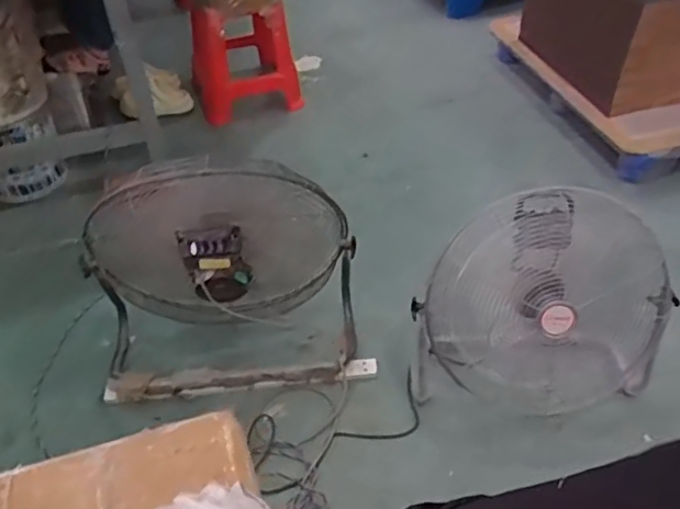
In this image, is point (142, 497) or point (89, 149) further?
point (89, 149)

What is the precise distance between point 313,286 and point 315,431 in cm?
32.5

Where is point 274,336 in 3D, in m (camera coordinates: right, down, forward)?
(-0.160, 0.199, 1.522)

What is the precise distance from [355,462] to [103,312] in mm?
739

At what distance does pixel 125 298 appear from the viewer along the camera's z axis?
1.45m

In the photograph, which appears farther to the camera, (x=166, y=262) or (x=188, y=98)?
(x=188, y=98)

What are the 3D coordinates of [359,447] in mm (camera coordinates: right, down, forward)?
(42, 409, 1328)

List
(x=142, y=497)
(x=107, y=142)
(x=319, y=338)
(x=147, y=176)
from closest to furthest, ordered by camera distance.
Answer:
(x=142, y=497) < (x=147, y=176) < (x=319, y=338) < (x=107, y=142)

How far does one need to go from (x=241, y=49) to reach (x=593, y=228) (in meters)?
1.68

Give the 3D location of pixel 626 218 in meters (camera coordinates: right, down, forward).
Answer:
(0.554, -0.069, 1.199)

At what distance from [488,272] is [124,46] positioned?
3.385 ft

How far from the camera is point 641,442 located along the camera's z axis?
4.165 feet

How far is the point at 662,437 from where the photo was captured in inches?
50.04

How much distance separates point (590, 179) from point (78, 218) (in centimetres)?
154.8

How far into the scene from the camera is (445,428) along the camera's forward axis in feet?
4.33

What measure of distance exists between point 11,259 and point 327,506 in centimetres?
111.4

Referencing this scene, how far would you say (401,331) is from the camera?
61.08 inches

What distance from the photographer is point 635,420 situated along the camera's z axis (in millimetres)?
1284

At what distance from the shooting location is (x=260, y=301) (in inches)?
56.87

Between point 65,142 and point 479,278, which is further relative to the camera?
point 65,142

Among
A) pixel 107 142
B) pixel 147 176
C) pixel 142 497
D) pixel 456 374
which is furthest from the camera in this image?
pixel 107 142

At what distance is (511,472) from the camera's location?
1260mm

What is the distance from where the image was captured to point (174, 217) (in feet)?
4.18
